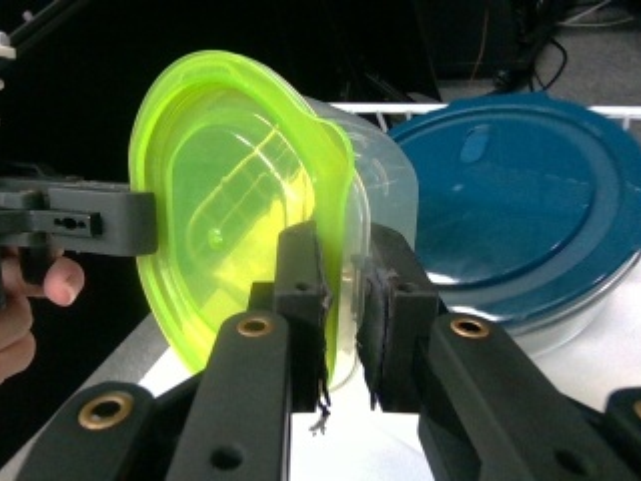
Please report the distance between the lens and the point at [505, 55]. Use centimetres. I'd say 160.3 centimetres.
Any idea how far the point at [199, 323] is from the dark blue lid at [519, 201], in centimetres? The distance is about 15.4 centimetres.
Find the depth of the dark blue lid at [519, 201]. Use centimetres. About 20.8 centimetres.
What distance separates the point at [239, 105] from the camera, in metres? Looks like 0.131 metres.
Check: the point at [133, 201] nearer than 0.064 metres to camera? no
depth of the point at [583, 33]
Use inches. That's 67.9 inches.
